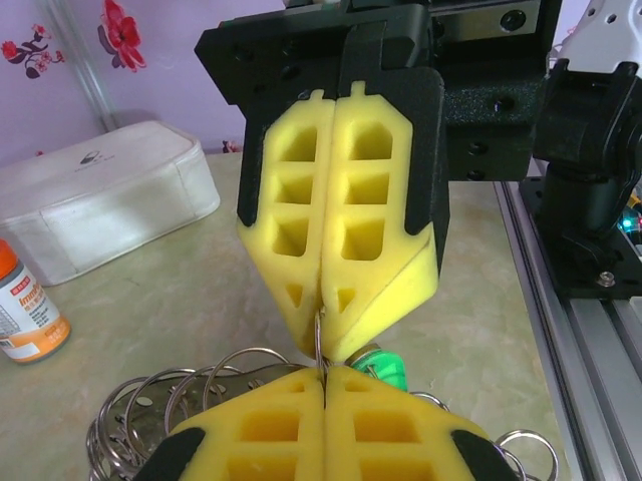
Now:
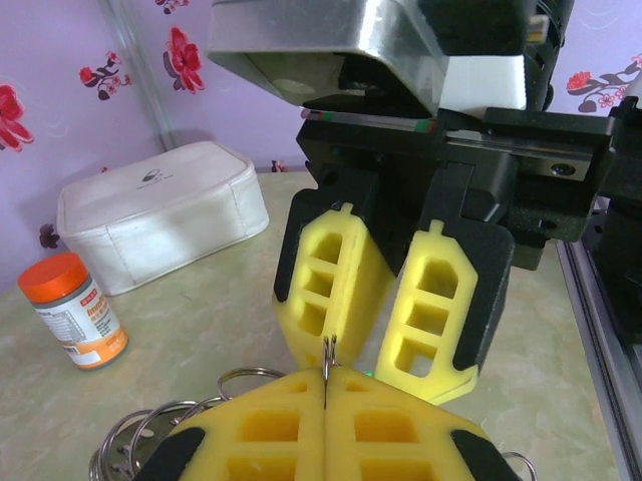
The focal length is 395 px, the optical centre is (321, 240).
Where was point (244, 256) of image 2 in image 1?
[194, 237]
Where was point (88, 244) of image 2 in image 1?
[20, 230]
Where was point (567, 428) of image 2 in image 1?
[510, 380]
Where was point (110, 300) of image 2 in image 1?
[49, 289]
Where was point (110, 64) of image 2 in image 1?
[38, 39]
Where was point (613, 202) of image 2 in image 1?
[551, 165]
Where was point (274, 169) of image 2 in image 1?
[225, 150]
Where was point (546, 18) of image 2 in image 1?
out of view
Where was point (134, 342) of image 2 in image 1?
[77, 331]
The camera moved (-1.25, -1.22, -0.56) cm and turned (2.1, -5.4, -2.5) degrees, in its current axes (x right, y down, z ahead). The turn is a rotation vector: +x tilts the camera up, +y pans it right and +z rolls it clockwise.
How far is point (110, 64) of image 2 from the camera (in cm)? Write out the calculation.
Same point in image 1: (38, 39)
Lens distortion: small
With the camera's turn undone = (38, 39) rotated by (-2.1, 5.4, 2.5) degrees = (103, 57)
Parallax in x = 103 - 110 = -7 px, too small to triangulate
Estimated depth ≈ 73.6 cm
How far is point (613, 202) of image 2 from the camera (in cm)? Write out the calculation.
Same point in image 1: (551, 165)
Lens distortion: small
With the camera's turn undone = (551, 165) rotated by (-2.1, 5.4, 2.5) degrees = (605, 187)
Parallax in y = 187 - 202 = -15 px
Pixels from centre = 187 - 240 = -53 px
Depth = (focal length × move down - pixels from centre × move ahead) / parallax = (395 × (-1.22) - (-53) × (-0.56)) / (-15) = (-481.9 - 29.68) / (-15) = -511.58 / (-15) = 34.1 cm
